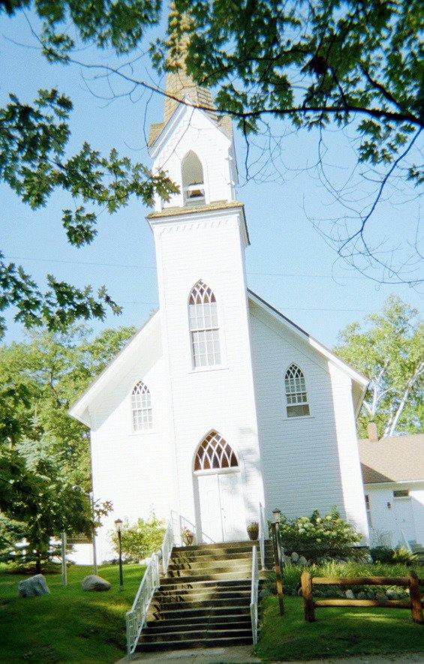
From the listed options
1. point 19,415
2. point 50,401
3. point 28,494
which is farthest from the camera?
point 50,401

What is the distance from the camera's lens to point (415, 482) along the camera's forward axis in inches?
1200

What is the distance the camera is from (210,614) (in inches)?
561

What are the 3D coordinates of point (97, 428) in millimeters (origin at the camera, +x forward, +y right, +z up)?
(21766, -3965, -3339)

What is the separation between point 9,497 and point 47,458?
8.77m

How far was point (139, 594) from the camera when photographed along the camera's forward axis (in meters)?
14.0

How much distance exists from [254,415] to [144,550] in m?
5.51

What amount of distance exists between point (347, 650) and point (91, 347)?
97.9 ft

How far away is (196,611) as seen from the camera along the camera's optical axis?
14.3 meters

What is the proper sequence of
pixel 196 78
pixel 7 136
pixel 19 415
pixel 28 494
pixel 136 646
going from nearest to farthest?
pixel 196 78 → pixel 7 136 → pixel 28 494 → pixel 136 646 → pixel 19 415

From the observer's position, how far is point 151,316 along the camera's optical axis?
72.2 feet

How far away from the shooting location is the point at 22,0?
516cm

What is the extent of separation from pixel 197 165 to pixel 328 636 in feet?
52.5

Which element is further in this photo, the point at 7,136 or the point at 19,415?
the point at 19,415

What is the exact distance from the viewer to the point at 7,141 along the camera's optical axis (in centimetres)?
833

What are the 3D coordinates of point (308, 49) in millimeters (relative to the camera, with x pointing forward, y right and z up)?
(6121, 939, 2758)

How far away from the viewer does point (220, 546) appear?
1747cm

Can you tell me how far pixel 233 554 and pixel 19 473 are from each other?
8.46 metres

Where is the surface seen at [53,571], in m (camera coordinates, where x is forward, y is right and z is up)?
(22.64, -5.73, -8.66)

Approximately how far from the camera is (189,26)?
6.39m

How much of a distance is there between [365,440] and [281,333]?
60.3 feet

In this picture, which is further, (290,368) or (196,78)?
(290,368)
